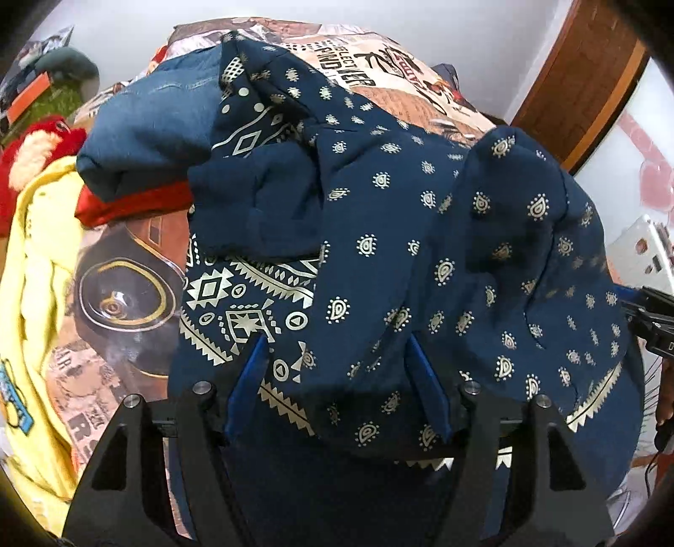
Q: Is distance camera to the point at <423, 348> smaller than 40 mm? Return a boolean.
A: false
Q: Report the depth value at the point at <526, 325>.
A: ~109 mm
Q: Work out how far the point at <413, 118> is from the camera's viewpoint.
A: ~274 mm
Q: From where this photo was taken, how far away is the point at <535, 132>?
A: ~1361 mm
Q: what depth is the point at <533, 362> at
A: ~95 mm
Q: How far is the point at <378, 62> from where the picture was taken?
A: ~416 mm
